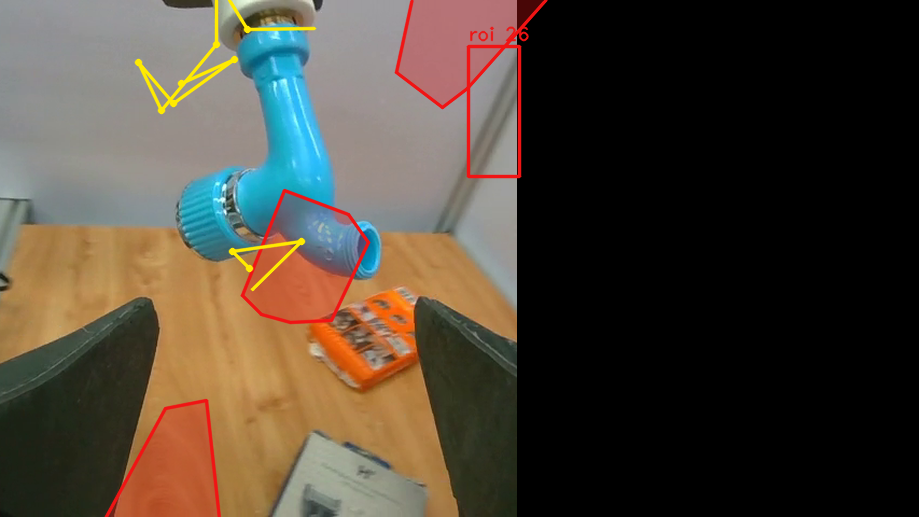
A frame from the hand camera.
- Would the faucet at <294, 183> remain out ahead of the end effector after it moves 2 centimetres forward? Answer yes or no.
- Yes
